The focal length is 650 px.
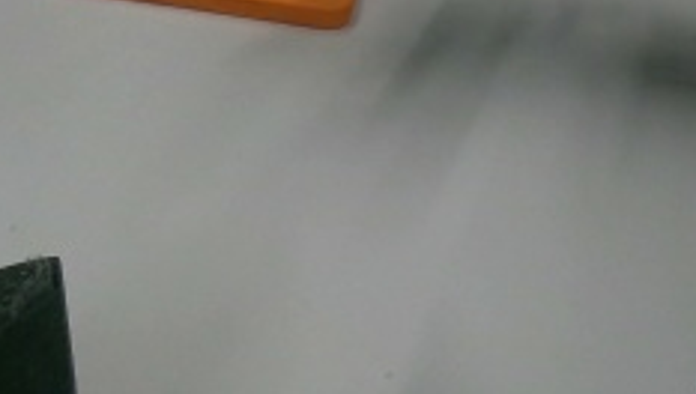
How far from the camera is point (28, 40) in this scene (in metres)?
0.276

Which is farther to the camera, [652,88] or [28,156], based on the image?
[652,88]

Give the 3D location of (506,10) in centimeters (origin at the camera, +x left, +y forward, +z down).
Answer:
(-8.4, 35.3, -9.8)

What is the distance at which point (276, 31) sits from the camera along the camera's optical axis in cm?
30.7

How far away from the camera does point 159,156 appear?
23.5cm

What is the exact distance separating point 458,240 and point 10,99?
17.7 centimetres

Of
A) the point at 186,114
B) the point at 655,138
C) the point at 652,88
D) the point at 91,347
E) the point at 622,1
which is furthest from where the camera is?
the point at 622,1

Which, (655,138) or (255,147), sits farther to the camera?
(655,138)

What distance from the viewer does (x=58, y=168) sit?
22.4 cm

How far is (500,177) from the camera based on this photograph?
0.831 feet

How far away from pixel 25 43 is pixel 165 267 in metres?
0.139

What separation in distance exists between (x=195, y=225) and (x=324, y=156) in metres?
0.059

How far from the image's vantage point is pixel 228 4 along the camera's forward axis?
30.9 cm

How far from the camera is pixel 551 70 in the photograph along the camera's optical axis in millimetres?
315

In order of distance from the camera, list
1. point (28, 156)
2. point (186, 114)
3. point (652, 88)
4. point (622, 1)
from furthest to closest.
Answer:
point (622, 1) → point (652, 88) → point (186, 114) → point (28, 156)

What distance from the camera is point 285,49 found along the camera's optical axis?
0.973 feet

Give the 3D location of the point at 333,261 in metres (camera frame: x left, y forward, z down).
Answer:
(0.005, 0.211, 0.021)

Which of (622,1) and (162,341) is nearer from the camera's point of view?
(162,341)

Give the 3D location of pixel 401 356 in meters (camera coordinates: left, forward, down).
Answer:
(-0.016, 0.188, 0.047)

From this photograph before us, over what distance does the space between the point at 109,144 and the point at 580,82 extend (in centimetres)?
21.3

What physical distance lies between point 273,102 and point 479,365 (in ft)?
0.446

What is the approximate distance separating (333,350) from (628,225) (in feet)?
0.419

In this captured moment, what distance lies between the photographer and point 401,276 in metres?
0.210
